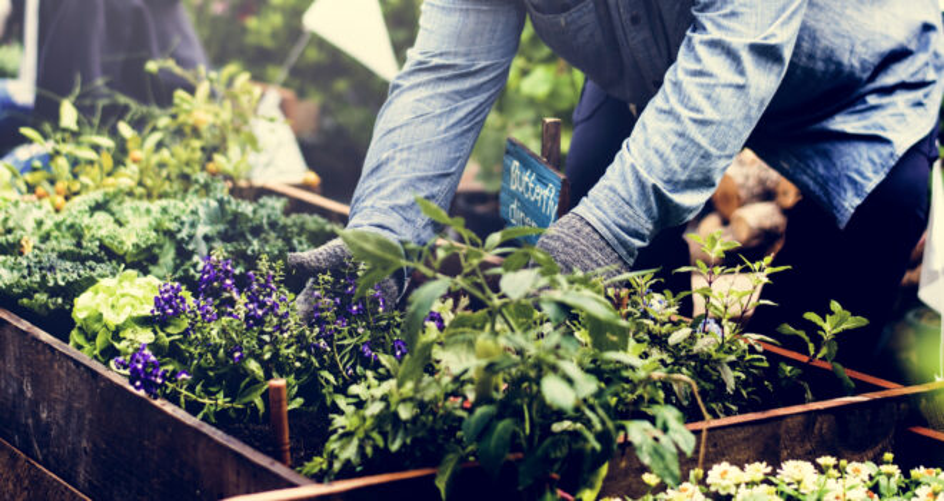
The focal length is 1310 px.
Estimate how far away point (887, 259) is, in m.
2.290
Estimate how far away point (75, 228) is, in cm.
260.4
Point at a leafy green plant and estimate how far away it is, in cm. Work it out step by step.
Position in the image: (150, 143)
Opposite edges: (10, 181), (253, 112)
Apparent span = sqrt((253 - 10)^2 + (181 - 112)^2) = 253 px
Real span: about 60.8 cm
Depth = focal length * real span / apparent span = 1310 * 60.8 / 253 = 314.8 cm
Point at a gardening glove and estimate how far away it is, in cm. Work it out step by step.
Position in the image: (326, 265)
Opposite edges: (289, 266), (402, 287)
Apparent span = sqrt((402 - 289)^2 + (287 - 266)^2) = 115 px
Real span: about 19.0 cm
Depth = focal length * real span / apparent span = 1310 * 19.0 / 115 = 216.4 cm
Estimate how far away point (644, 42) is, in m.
2.196
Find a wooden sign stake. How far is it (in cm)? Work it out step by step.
Position in the image: (279, 418)
Opposite edges: (275, 380), (286, 465)
Apparent span = sqrt((286 - 275)^2 + (465 - 380)^2) = 86 px
Real span: about 11.9 cm
Depth = focal length * real span / apparent span = 1310 * 11.9 / 86 = 181.3 cm
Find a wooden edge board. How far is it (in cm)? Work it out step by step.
Position in the image: (828, 367)
Opposite edges: (758, 342), (903, 387)
Apparent span = sqrt((903 - 758)^2 + (387 - 342)^2) = 152 px
Real span: about 24.8 cm
Depth = focal length * real span / apparent span = 1310 * 24.8 / 152 = 213.7 cm
